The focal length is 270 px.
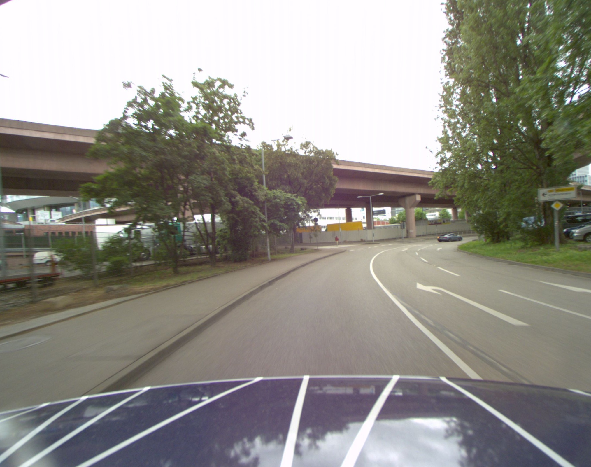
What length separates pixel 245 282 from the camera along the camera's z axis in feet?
33.6

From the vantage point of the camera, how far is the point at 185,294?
27.2 feet

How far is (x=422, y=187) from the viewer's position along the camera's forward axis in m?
59.4

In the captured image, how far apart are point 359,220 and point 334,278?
51.9 metres

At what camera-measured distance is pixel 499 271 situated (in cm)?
1121

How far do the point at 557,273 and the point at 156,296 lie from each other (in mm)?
14478

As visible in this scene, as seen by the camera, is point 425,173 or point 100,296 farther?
point 425,173

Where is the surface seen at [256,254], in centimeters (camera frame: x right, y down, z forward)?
(-330, 181, 2272)

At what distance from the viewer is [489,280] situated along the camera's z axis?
30.1 ft

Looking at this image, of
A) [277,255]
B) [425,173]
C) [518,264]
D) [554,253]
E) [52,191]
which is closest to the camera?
[518,264]

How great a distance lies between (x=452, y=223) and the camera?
77895 millimetres

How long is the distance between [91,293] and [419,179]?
60.4m

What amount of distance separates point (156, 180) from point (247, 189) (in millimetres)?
4788

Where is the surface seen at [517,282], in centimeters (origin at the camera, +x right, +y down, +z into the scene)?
(764, 167, 873)

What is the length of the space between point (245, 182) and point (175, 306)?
10199 millimetres

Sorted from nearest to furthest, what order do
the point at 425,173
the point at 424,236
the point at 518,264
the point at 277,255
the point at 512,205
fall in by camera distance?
the point at 518,264, the point at 512,205, the point at 277,255, the point at 425,173, the point at 424,236

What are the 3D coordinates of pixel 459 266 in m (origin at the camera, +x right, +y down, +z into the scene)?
(8.55, 1.70, 13.31)

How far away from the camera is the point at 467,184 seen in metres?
19.2

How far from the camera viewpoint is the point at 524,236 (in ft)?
53.7

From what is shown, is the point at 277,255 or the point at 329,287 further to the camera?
the point at 277,255

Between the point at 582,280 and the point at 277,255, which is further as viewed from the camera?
the point at 277,255

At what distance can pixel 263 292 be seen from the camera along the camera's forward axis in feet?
28.4

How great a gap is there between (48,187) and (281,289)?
170ft
